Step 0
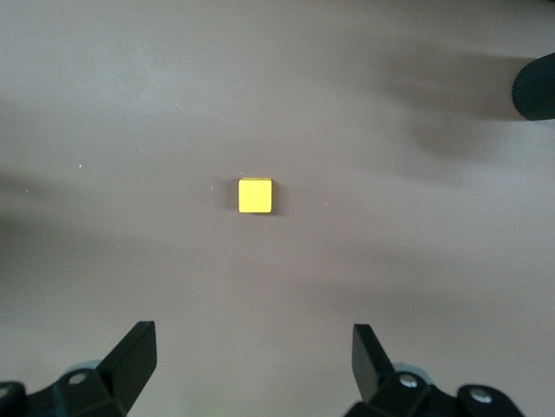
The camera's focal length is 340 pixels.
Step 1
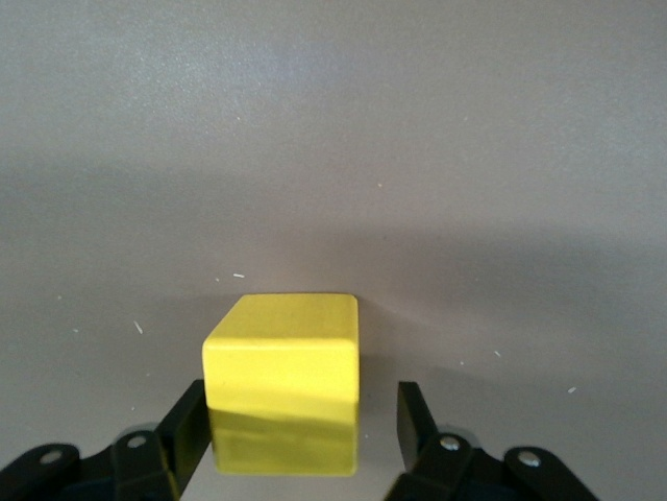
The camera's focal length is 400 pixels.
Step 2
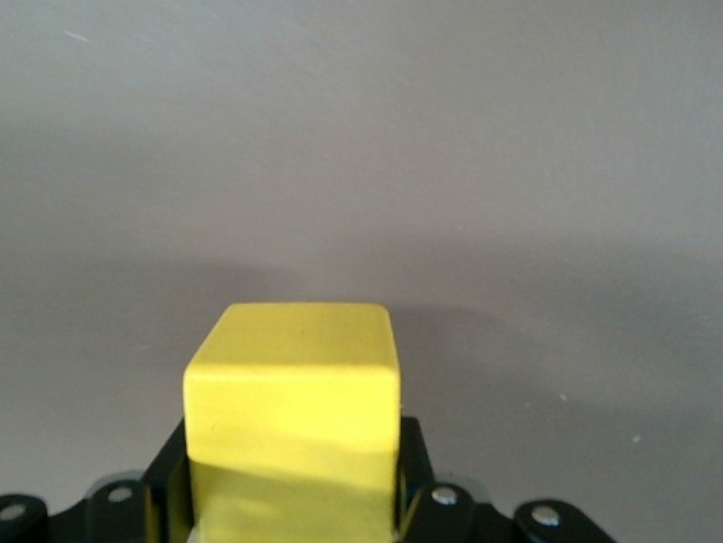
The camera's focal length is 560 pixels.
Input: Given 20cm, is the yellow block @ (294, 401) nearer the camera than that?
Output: Yes
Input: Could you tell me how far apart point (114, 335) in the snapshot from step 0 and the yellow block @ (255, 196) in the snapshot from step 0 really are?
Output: 38cm
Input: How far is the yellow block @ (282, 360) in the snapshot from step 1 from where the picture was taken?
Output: 13cm
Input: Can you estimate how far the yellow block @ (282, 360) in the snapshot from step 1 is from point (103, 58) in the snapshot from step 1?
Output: 14cm
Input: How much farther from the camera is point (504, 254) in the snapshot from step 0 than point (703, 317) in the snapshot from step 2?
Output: 35cm
